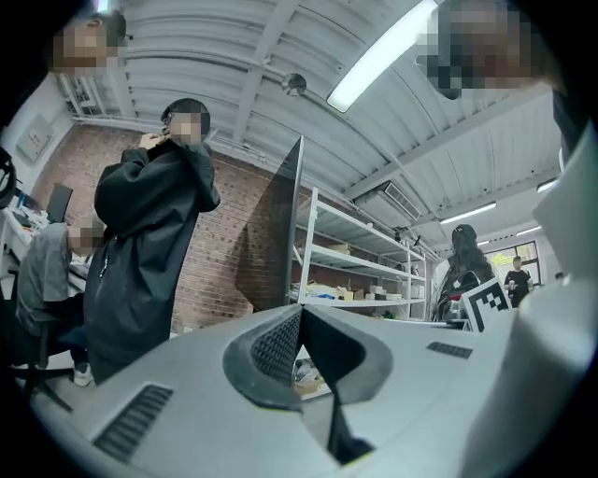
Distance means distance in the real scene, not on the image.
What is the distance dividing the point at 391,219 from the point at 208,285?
322.8 cm

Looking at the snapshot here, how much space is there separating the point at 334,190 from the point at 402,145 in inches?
47.01

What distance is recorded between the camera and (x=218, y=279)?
4.185ft

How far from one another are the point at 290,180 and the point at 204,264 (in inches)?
50.41

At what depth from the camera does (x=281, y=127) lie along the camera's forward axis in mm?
1537

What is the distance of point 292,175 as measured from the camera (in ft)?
1.611

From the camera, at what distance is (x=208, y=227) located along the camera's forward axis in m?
1.345

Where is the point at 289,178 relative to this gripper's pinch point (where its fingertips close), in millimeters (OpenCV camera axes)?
(-47, -274, 404)

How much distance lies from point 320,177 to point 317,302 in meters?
2.037

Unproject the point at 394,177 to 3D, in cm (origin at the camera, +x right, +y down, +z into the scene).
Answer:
(156.8, -96.8, 196.5)

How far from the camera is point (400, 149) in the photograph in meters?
1.481

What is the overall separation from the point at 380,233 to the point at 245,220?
168.3 cm

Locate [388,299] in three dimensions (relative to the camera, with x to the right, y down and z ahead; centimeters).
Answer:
(118.9, 84.2, 161.6)

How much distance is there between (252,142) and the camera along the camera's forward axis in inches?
70.68

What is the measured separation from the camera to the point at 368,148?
5.352 feet

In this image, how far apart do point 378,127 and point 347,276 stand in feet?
6.857

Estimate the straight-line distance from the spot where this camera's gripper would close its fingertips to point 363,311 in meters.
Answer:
2.395

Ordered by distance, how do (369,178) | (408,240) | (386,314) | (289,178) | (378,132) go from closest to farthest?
(289,178), (378,132), (386,314), (369,178), (408,240)

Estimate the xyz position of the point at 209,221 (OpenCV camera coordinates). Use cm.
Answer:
(-95.9, -15.9, 136.1)

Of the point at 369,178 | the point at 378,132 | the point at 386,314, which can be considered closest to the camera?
the point at 378,132

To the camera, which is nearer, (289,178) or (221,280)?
(289,178)

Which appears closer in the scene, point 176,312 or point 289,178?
point 289,178

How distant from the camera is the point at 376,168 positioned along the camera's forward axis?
1906 mm

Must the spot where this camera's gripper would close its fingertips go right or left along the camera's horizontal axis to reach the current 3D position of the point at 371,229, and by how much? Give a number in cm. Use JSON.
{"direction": "right", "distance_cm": 86.3}

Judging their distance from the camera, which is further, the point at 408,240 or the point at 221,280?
the point at 408,240

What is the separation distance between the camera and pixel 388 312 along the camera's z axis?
66.99 inches

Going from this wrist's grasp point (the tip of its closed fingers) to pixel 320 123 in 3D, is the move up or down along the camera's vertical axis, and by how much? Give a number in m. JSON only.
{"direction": "up", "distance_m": 1.424}
